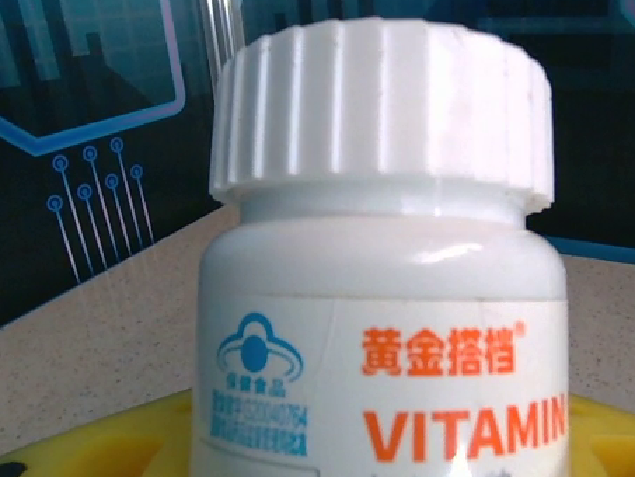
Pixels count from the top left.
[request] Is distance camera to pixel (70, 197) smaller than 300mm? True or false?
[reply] False
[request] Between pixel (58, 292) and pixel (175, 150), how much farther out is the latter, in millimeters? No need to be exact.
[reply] Depth difference is 107mm.
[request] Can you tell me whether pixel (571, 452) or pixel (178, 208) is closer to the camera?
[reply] Pixel (571, 452) is closer.
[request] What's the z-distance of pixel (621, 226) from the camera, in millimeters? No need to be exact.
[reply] Around 583mm.
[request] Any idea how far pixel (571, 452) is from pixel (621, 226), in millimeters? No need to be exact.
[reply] Somewhere around 611mm.
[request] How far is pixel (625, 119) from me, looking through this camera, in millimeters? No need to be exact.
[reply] Estimated at 537mm.
